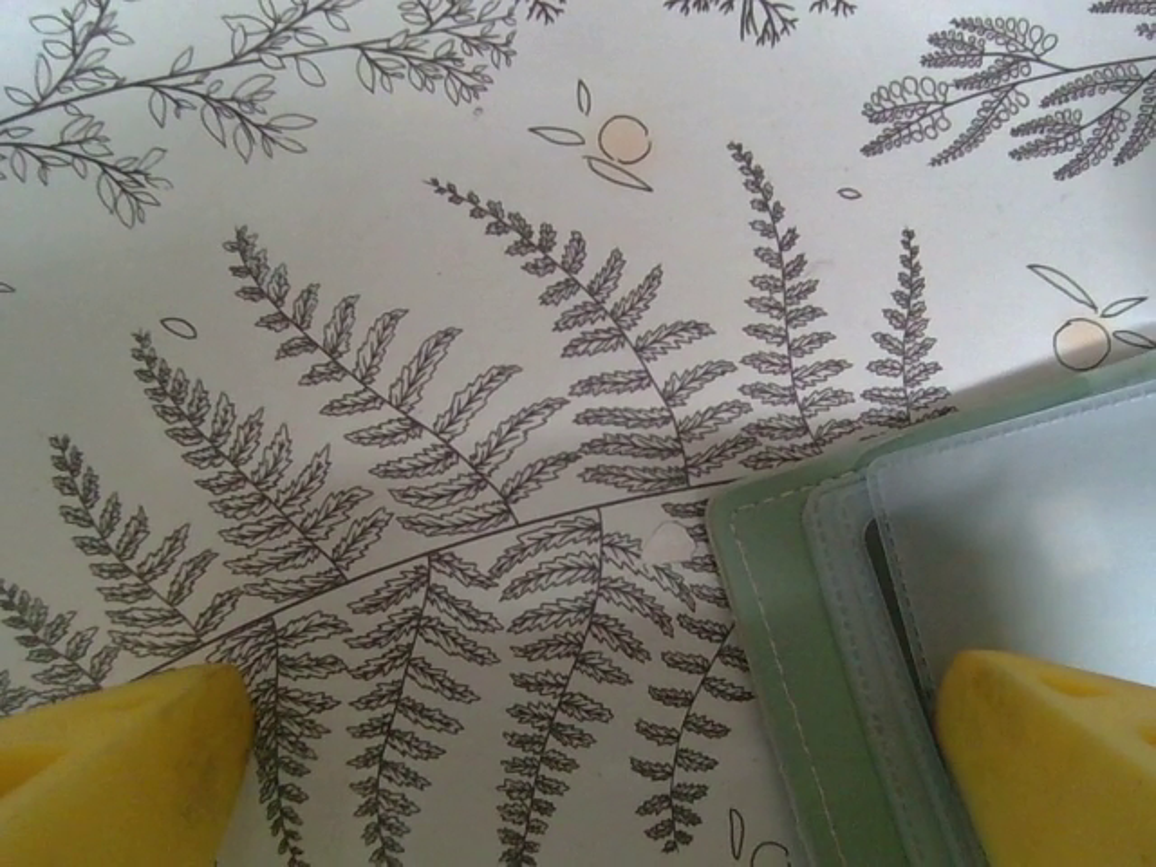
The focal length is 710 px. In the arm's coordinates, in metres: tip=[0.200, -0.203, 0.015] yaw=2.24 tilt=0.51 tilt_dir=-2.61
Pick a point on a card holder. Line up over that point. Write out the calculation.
Card holder: pixel (1001, 515)
Spot straight below the gripper: (595, 682)
Offset right in the picture: about 0.057 m
Offset up in the picture: about 0.022 m
Picture right, in the arm's axes = (cos(yaw), sin(yaw)) = (cos(2.24), sin(2.24)) = (-0.620, 0.784)
Picture up, in the arm's axes = (-sin(yaw), cos(yaw)) = (-0.784, -0.620)
Move = offset right * picture right + offset up * picture up = 0.057 * (-0.620, 0.784) + 0.022 * (-0.784, -0.620) = (-0.053, 0.031) m
Target = tip + move = (0.200, -0.203) + (-0.053, 0.031) = (0.147, -0.172) m
Distance to move = sqrt((-0.053)^2 + 0.031^2) = 0.061 m
Lined up before the move (within 0.02 m)? 0.061 >= 0.02, so no
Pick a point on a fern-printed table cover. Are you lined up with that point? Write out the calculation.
Fern-printed table cover: pixel (383, 398)
Spot straight below the gripper: (595, 682)
Offset right in the picture: about -0.029 m
Offset up in the picture: about 0.041 m
Picture right, in the arm's axes = (cos(yaw), sin(yaw)) = (cos(2.24), sin(2.24)) = (-0.620, 0.784)
Picture up, in the arm's axes = (-sin(yaw), cos(yaw)) = (-0.784, -0.620)
Move = offset right * picture right + offset up * picture up = -0.029 * (-0.620, 0.784) + 0.041 * (-0.784, -0.620) = (-0.014, -0.048) m
Target = tip + move = (0.200, -0.203) + (-0.014, -0.048) = (0.186, -0.251) m
Distance to move = sqrt((-0.014)^2 + (-0.048)^2) = 0.050 m
Lined up (within 0.02 m)? 0.050 >= 0.02, so no
